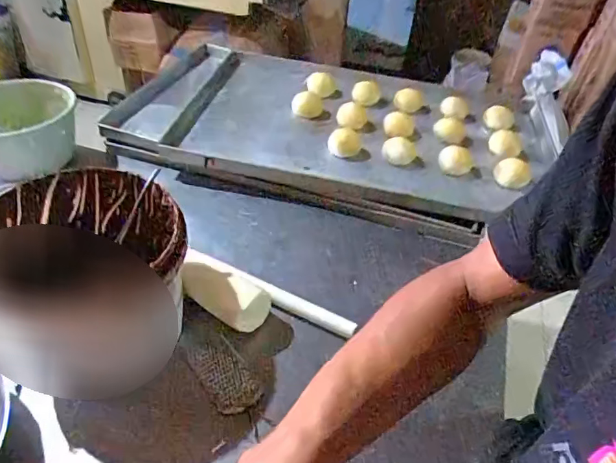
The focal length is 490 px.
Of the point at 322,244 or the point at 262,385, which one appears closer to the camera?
the point at 262,385

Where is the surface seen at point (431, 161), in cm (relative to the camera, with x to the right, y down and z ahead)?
(23.6, -13.2, 94.1)

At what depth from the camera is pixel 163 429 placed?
52.0cm

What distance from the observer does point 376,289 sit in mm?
752

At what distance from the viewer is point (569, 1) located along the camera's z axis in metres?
2.034

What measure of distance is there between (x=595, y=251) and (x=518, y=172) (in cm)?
69.5

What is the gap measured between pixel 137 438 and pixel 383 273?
430 mm

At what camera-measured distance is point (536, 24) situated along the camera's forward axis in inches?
84.93

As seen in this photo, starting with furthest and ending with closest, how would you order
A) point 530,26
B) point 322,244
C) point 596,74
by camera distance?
point 530,26, point 596,74, point 322,244

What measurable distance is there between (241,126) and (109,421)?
0.598 m

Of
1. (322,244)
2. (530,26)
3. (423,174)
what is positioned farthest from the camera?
(530,26)

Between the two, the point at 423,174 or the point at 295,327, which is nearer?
the point at 295,327

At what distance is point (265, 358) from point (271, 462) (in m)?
0.341

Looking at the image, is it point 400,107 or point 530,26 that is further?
point 530,26

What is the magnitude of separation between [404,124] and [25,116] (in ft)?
2.344

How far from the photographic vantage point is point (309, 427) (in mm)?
288

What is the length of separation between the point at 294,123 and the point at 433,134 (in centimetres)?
28.5

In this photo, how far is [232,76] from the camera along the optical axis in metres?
1.145

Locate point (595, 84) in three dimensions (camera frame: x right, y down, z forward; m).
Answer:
(1.027, -0.523, 1.779)

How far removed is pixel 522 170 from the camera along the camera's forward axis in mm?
911

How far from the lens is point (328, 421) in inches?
11.50

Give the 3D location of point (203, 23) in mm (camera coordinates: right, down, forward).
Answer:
(-508, -1012, 2412)

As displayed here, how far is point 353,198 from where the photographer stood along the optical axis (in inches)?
32.55
